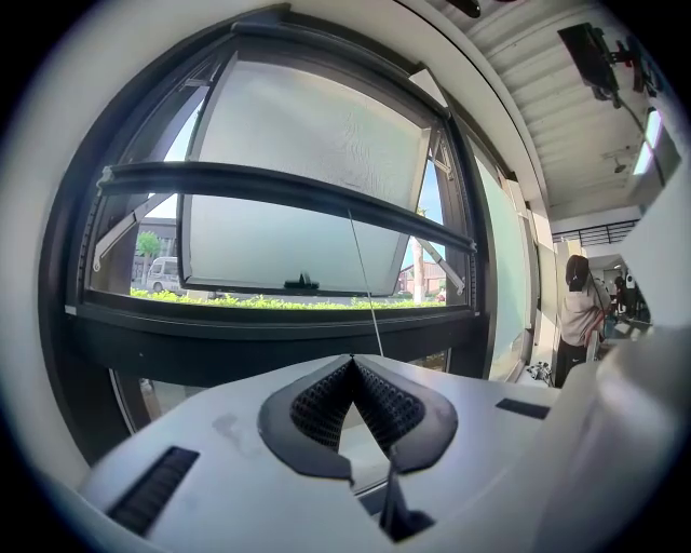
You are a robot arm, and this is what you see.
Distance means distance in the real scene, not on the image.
### Between the spot at column 294, row 283 and the spot at column 206, row 219, what's the distance? Answer in a sentence.
It's about 34.2 cm.

### Is the spot at column 482, row 196 in front of the spot at column 376, row 231, as seen from the camera?
yes

### Determine the distance from the spot at column 336, row 223 to the spot at column 482, row 196. Tell me briefly.
Around 50.1 cm.

### how far away is the spot at column 206, row 219 from the camera in this shot
Answer in a sentence.
The depth is 37.9 cm.

### Depth reading at the spot at column 336, row 223? Answer in a sentence.
It's about 54.9 cm away.

